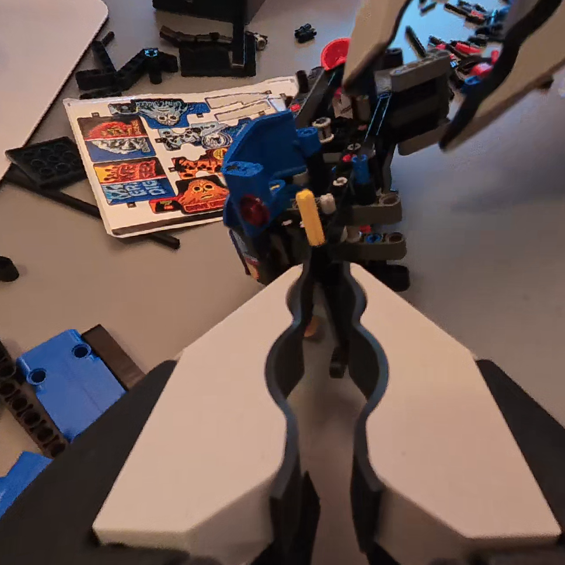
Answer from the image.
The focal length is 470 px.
Q: For this image, determine the depth of point <328, 48>. [meters]
A: The depth is 0.308 m.
Q: Distance to point <558, 404> exceeds distance to point <557, 505> by how much in meters?
A: Estimated 0.122 m.
Q: which one is more distant point <316, 306> or point <461, 376>
A: The farther one is point <316, 306>.
Q: Who is nearer to the camera, point <553, 457> or point <295, 363>?
A: point <553, 457>
